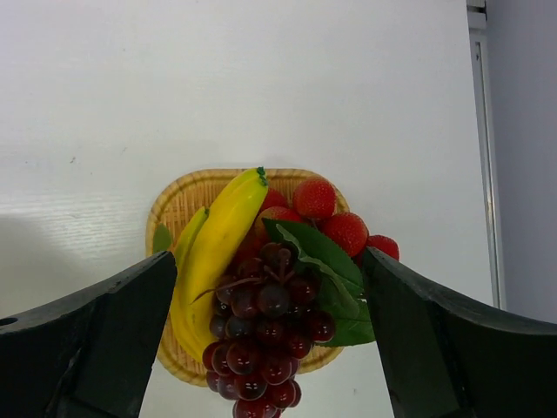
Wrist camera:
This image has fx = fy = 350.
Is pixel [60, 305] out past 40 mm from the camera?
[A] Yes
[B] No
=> A
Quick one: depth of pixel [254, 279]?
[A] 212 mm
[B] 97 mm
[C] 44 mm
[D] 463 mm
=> A
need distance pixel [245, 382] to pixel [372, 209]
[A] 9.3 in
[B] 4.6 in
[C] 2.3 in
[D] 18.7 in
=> A
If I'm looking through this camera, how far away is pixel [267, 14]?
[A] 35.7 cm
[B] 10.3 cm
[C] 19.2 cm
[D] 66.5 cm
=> A
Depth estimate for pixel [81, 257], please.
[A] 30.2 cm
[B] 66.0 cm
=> A
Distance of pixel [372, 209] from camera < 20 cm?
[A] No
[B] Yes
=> A
